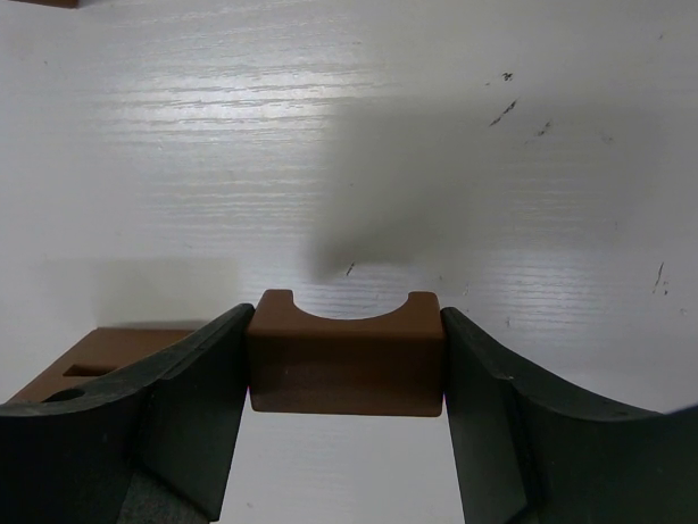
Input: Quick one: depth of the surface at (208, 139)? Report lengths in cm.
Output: About 16.7cm
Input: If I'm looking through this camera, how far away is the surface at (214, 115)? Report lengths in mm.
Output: About 163mm
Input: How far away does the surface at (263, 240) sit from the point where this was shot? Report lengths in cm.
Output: About 18.0cm
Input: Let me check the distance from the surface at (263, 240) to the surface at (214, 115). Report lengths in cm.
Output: About 5.0cm
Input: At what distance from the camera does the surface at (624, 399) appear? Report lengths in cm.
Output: About 18.4cm
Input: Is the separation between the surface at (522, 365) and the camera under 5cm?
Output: Nope
